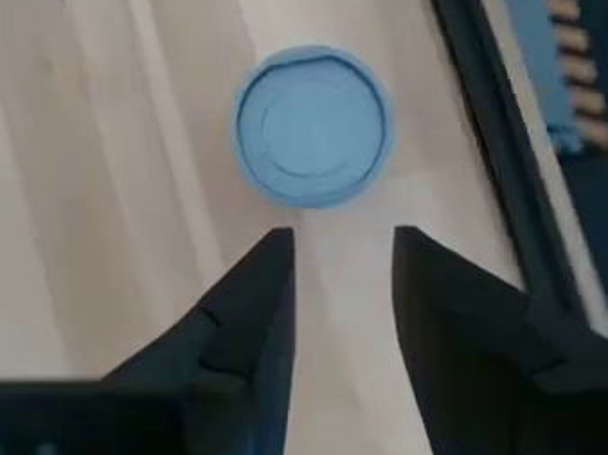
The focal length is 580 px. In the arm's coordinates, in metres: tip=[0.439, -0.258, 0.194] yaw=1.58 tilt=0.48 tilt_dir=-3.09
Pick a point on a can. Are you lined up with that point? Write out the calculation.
Can: at (310, 126)
Going straight down, the gripper lands at: (319, 236)
Gap right in the image ≈ -0.006 m
Gap up in the image ≈ 0.045 m
Image right, in the arm's axes = (cos(yaw), sin(yaw)) = (cos(1.58), sin(1.58)) = (-0.009, 1.000)
Image up, in the arm's axes = (-sin(yaw), cos(yaw)) = (-1.000, -0.009)
Move = gap right × image right + gap up × image up = -0.006 × (-0.009, 1.000) + 0.045 × (-1.000, -0.009) = (-0.045, -0.006) m
Target = tip + move = (0.439, -0.258) + (-0.045, -0.006) = (0.394, -0.264) m
Length of the move = √((-0.045)² + (-0.006)²) = 0.045 m
Lined up (within 0.02 m)? 0.045 ≥ 0.02, so no
